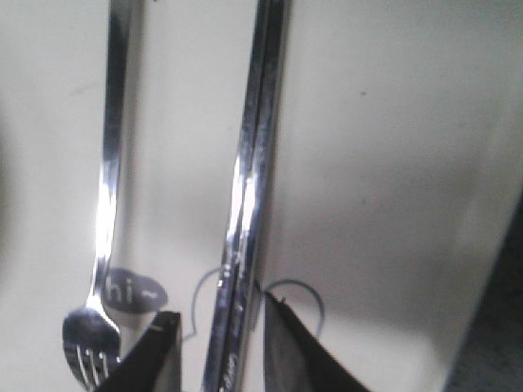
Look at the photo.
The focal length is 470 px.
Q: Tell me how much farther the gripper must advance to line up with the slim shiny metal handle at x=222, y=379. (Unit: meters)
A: 0.048 meters ahead.
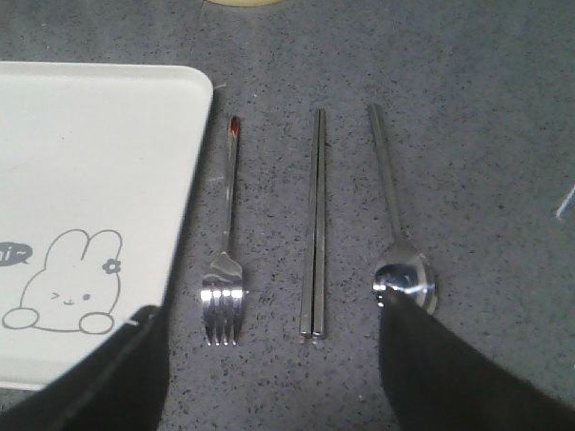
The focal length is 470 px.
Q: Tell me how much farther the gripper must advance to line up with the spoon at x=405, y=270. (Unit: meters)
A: 0.157 meters ahead.
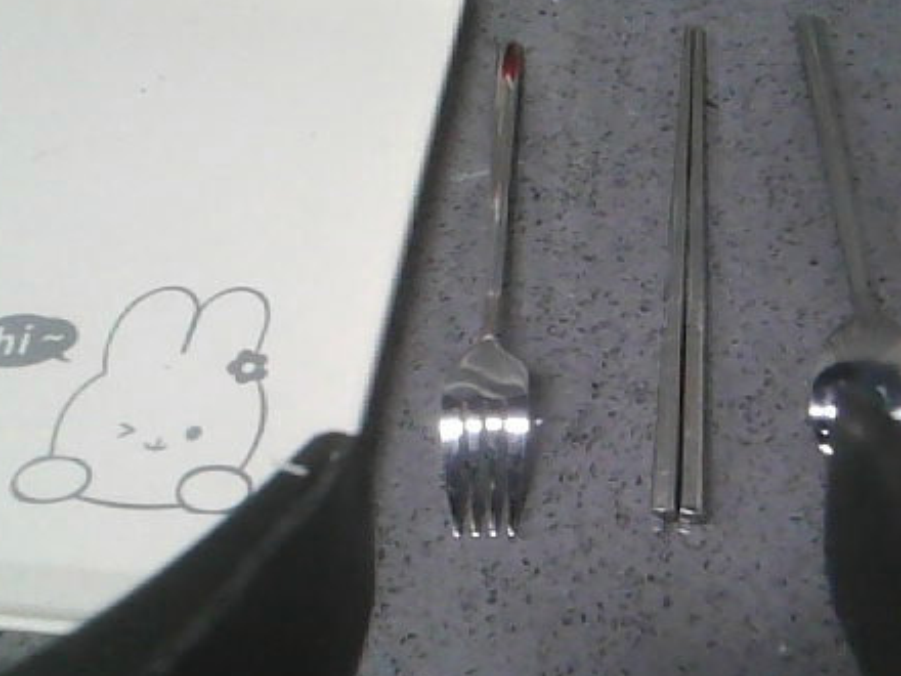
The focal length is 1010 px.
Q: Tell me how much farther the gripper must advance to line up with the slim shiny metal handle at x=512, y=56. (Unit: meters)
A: 0.269 meters ahead.
